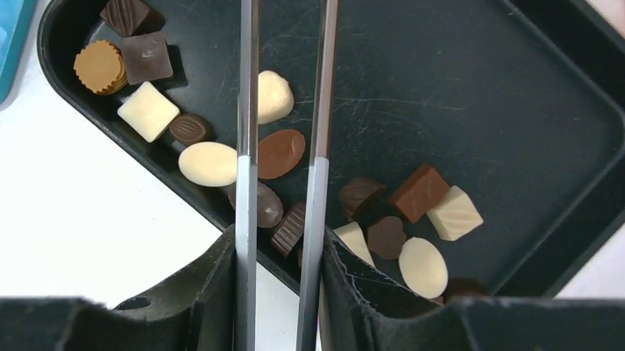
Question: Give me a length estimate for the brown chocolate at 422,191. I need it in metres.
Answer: 0.033 metres

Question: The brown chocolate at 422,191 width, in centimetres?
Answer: 2.3 centimetres

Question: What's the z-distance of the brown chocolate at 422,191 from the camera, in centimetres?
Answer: 23.4 centimetres

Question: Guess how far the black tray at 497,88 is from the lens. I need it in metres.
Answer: 0.244 metres

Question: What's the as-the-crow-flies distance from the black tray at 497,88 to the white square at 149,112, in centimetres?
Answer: 22.0 centimetres

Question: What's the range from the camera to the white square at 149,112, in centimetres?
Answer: 22.5 centimetres

